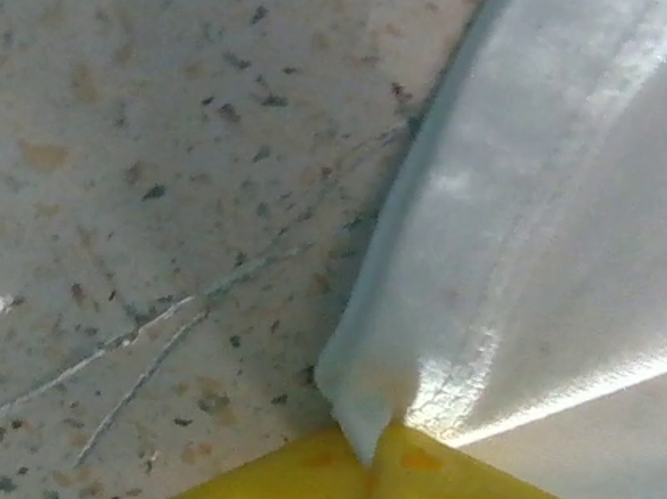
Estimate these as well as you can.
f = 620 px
pixel (363, 326) camera range (centimetres)	8.7
the t-shirt at (645, 171) depth value (centimetres)	8.7
pixel (72, 134) camera depth (centimetres)	7.4
3D dist pixel (240, 380) to the t-shirt at (645, 171) (centimetres)	6.5
